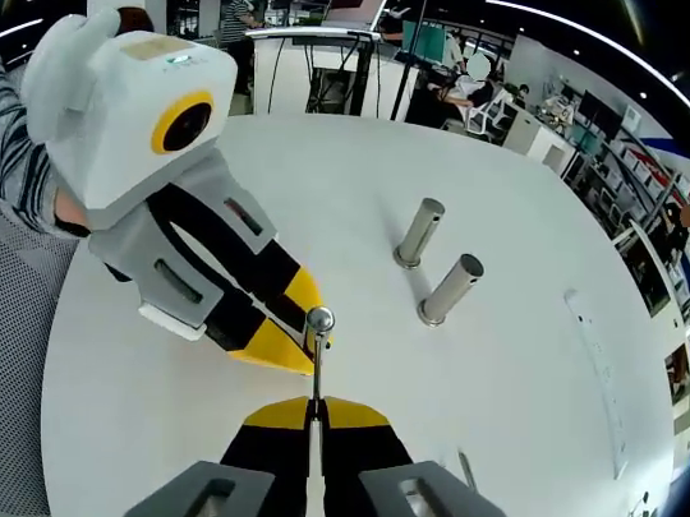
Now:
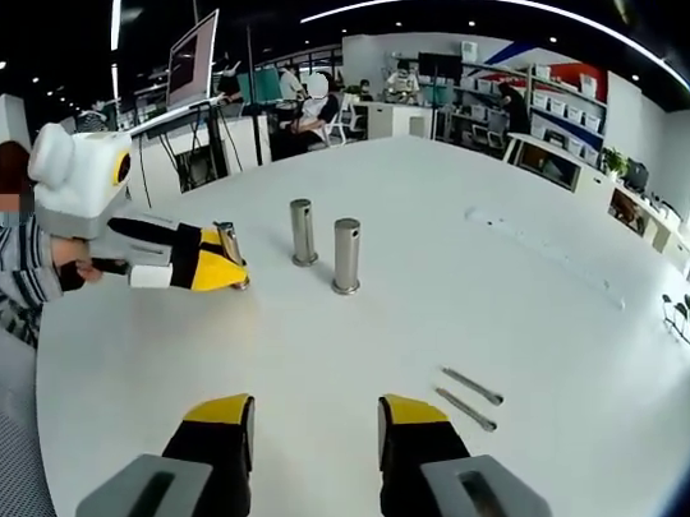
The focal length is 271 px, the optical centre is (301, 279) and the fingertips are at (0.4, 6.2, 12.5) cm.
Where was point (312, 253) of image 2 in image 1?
[417, 257]
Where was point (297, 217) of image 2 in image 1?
[423, 217]
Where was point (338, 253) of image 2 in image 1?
[445, 285]
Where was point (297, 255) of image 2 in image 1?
[400, 250]
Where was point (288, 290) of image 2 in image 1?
[378, 288]
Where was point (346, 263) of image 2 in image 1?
[446, 299]
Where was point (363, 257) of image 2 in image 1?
[464, 300]
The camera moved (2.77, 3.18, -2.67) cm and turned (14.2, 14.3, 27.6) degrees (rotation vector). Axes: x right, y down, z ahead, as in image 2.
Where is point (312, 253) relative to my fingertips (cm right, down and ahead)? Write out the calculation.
Match in image 1: (417, 257)
Lens distortion: too large to triangulate
Depth ~ 26.8 cm
Right of the camera = (x - centre x) * depth / focal length = (312 - 301) * 26.8 / 271 = 1.1 cm
Down from the camera = (y - centre y) * depth / focal length = (253 - 279) * 26.8 / 271 = -2.6 cm
From the fingertips = (right, down, depth) - fingertips = (1.1, -2.6, 26.8) - (0.4, 6.2, 12.5) = (0.7, -8.8, 14.3) cm
Between the fingers? no
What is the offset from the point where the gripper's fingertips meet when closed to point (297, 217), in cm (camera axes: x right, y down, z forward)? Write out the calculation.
Match in image 1: (423, 217)
Lens distortion: too large to triangulate
Depth ~ 24.0 cm
Right of the camera = (x - centre x) * depth / focal length = (297 - 301) * 24.0 / 271 = -0.4 cm
Down from the camera = (y - centre y) * depth / focal length = (217 - 279) * 24.0 / 271 = -5.5 cm
From the fingertips = (right, down, depth) - fingertips = (-0.4, -5.5, 24.0) - (0.4, 6.2, 12.5) = (-0.8, -11.7, 11.5) cm
Between the fingers? no
